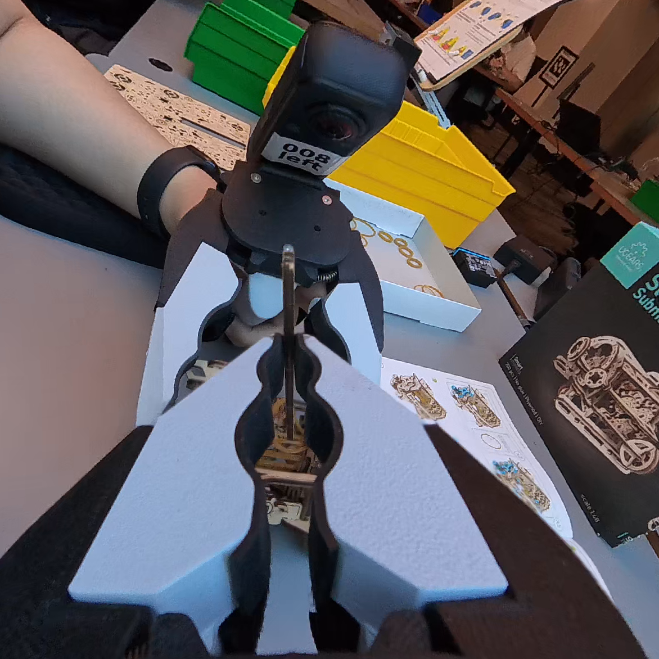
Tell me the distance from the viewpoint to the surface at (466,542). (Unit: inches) 2.7 in
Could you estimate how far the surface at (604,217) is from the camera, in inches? 88.7 in
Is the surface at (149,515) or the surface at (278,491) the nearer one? The surface at (149,515)
